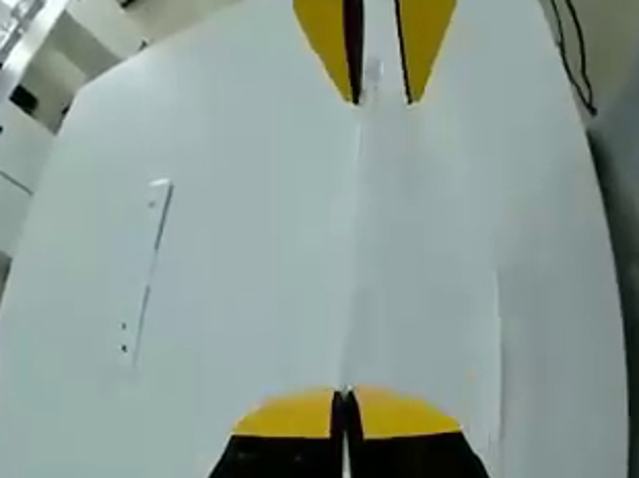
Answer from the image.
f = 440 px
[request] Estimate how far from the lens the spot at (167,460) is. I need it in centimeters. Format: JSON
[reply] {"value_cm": 45.8}
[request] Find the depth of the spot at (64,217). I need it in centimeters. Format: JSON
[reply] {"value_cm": 81.2}
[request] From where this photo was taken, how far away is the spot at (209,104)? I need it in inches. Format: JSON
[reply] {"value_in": 27.2}
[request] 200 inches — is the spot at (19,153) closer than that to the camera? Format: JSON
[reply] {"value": true}
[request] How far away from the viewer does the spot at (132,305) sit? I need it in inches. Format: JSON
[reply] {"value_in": 23.2}
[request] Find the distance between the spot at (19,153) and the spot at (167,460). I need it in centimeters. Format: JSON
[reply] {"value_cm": 227.0}
